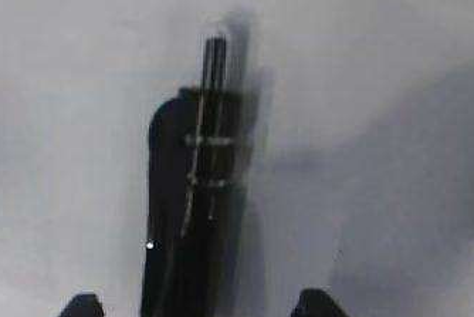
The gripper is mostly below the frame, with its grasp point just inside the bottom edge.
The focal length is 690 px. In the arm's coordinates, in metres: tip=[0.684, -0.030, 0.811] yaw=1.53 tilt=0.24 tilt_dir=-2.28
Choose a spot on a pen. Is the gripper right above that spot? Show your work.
Pen: at (193, 128)
Spot straight below the gripper: (197, 298)
Offset right in the picture ≈ -0.001 m
Offset up in the picture ≈ 0.031 m
Picture right, in the arm's axes = (cos(yaw), sin(yaw)) = (cos(1.53), sin(1.53)) = (0.041, 0.999)
Picture up, in the arm's axes = (-sin(yaw), cos(yaw)) = (-0.999, 0.041)
Move = offset right * picture right + offset up * picture up = -0.001 * (0.041, 0.999) + 0.031 * (-0.999, 0.041) = (-0.031, 0.000) m
New position = tip + move = (0.684, -0.030) + (-0.031, 0.000) = (0.653, -0.030) m
Length of the move = sqrt((-0.031)^2 + 0.000^2) = 0.031 m
Lined up (within 0.02 m)? 0.031 >= 0.02, so no
